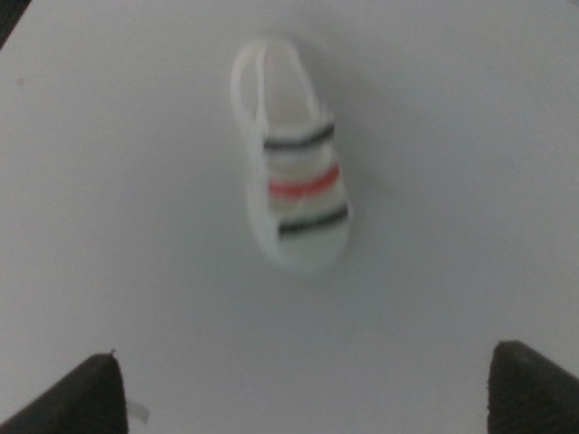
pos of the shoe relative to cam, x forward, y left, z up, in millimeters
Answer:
(337, 2, 47)
